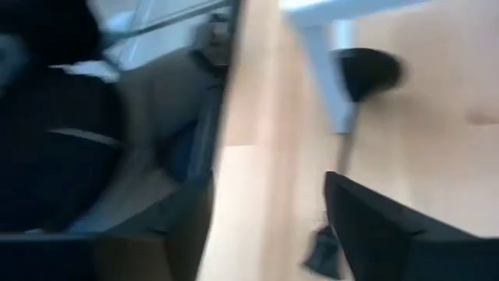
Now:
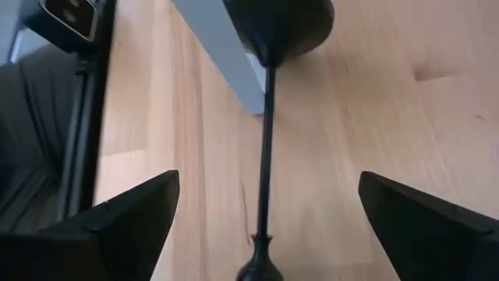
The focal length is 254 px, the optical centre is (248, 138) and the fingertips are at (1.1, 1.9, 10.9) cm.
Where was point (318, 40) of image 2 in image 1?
[390, 85]
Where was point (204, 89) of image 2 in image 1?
[302, 108]
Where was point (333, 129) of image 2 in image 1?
[395, 153]
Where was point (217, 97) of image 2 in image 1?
[311, 116]
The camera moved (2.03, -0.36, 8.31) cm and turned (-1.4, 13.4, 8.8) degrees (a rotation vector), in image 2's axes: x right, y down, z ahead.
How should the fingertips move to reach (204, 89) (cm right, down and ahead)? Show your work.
Match in image 1: (302, 108)
Lens distortion: small
Without the rotation = (302, 108) rotated by (1.4, -13.4, -8.8) degrees = (237, 99)
Disparity in x = 237 - 204 = 33 px
Pixels from centre = 237 - 248 = -11 px
Depth = (focal length * move right - pixels from centre * move ahead) / disparity = (254 * 2.03 - (-11) * 8.31) / 33 = (515.62 - (-91.41)) / 33 = 607.03 / 33 = 18.4 cm
Right of the camera = (x - centre x) * depth / focal length = (204 - 248) * 18.4 / 254 = -3.2 cm
Down from the camera = (y - centre y) * depth / focal length = (89 - 138) * 18.4 / 254 = -3.5 cm
Offset = (right, down, depth) - fingertips = (-3.2, -3.5, 18.4) - (1.1, 1.9, 10.9) = (-4.3, -5.4, 7.5) cm
Is that point where the fingertips would close? no
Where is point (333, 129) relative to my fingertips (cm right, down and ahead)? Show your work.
Match in image 1: (395, 153)
Lens distortion: small
Without the rotation = (395, 153) rotated by (1.4, -13.4, -8.8) degrees = (324, 129)
Disparity in x = 324 - 333 = -9 px, too small to triangulate
Depth by eye: about 15.6 cm
Right of the camera = (x - centre x) * depth / focal length = (333 - 248) * 15.6 / 254 = 5.2 cm
Down from the camera = (y - centre y) * depth / focal length = (129 - 138) * 15.6 / 254 = -0.6 cm
Offset = (right, down, depth) - fingertips = (5.2, -0.6, 15.6) - (1.1, 1.9, 10.9) = (4.1, -2.5, 4.7) cm
Is that point where the fingertips would close? no
